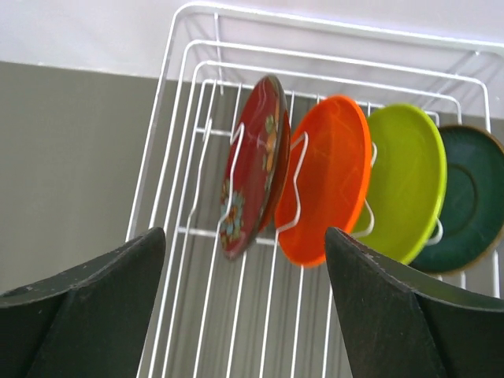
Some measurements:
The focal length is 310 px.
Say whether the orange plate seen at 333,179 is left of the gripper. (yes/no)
No

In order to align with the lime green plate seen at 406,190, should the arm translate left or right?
Right, that's it.

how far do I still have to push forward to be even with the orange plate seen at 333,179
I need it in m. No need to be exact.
Roughly 0.09 m ahead of the tips.

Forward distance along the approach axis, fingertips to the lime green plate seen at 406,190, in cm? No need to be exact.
Approx. 8 cm.

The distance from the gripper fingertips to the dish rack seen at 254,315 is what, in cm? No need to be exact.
Roughly 20 cm.

